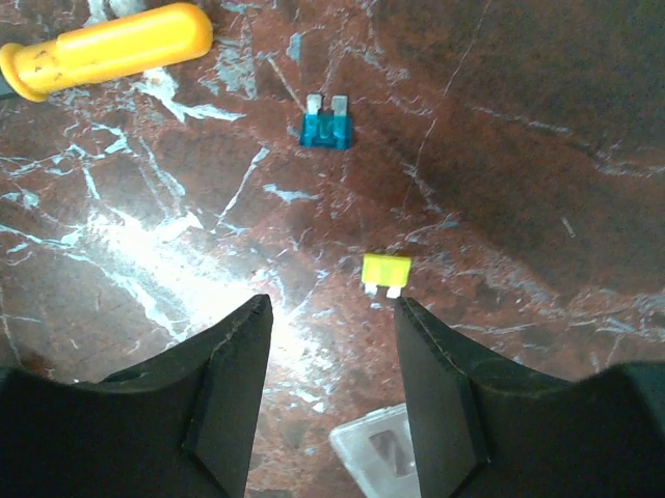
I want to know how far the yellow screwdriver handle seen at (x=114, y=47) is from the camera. ~13.5 centimeters
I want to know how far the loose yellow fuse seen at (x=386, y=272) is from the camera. ~16.7 centimeters
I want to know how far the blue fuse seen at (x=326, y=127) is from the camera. ~14.9 centimeters
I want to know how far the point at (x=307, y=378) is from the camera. ~19.4 centimeters
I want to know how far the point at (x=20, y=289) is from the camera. ~19.3 centimeters
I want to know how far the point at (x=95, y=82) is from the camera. ~14.6 centimeters
